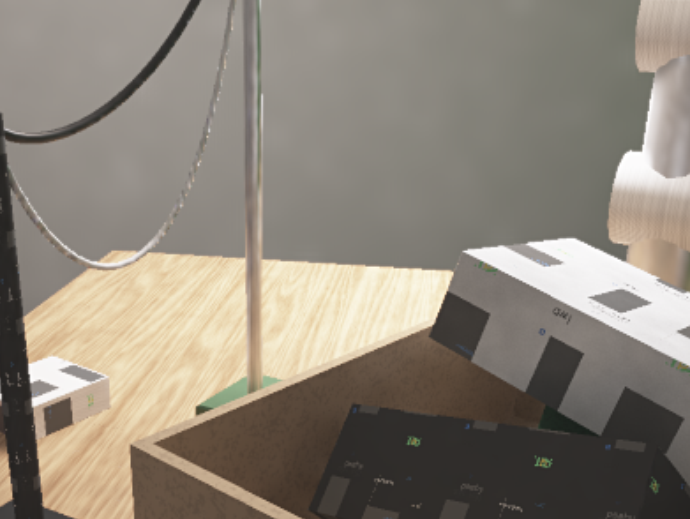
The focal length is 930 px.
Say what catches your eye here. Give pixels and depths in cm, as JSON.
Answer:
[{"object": "box", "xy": [52, 396], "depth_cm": 73.4}]

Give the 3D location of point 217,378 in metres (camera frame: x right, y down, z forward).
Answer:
(-0.118, 0.111, 0.853)

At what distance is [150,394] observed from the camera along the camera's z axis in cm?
81.5

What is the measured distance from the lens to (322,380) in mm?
573

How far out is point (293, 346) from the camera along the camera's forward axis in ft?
3.069

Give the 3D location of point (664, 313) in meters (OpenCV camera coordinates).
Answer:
(0.190, 0.033, 0.555)

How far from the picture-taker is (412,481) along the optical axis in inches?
19.45

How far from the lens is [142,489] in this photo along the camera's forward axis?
1.554 ft

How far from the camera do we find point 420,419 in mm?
516

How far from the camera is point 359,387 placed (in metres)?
0.605

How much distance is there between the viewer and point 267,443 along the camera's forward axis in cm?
54.4
